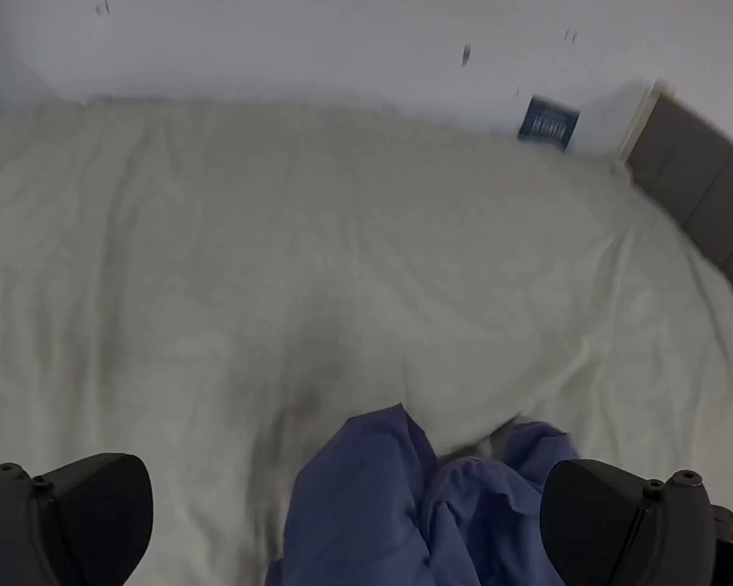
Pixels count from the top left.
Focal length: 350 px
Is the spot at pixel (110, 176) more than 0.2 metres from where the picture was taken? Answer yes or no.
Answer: yes
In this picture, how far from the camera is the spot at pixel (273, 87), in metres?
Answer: Roughly 0.809 metres from the viewpoint.
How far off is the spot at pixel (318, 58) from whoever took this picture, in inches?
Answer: 30.0 inches or so.
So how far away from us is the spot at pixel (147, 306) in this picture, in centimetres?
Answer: The camera is 28.3 centimetres from the spot at pixel (147, 306).
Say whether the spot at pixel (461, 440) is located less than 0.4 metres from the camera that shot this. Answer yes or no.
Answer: yes
